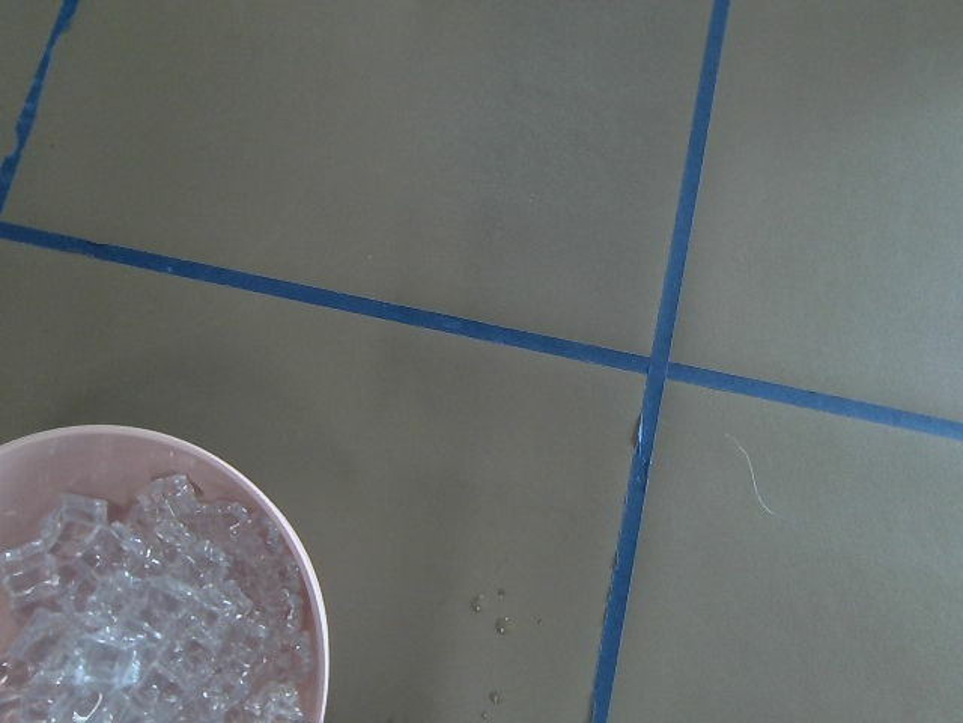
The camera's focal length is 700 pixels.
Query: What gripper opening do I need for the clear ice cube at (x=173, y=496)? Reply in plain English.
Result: 0.028 m or so.
